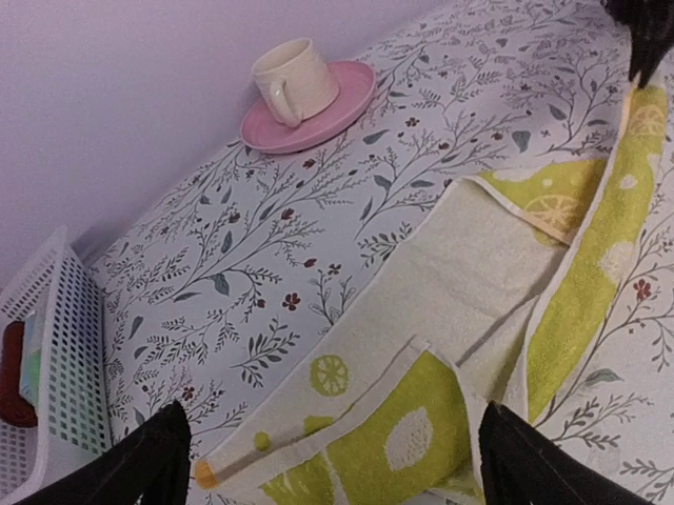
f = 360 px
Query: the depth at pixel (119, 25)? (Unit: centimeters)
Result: 35.9 cm
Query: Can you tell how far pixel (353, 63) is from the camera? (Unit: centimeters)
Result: 46.5 cm
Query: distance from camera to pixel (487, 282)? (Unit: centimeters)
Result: 24.1 cm
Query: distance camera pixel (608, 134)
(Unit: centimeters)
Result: 26.4 cm
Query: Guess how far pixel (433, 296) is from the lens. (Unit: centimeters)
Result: 25.3 cm
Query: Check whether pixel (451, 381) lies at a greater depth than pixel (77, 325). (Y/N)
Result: N
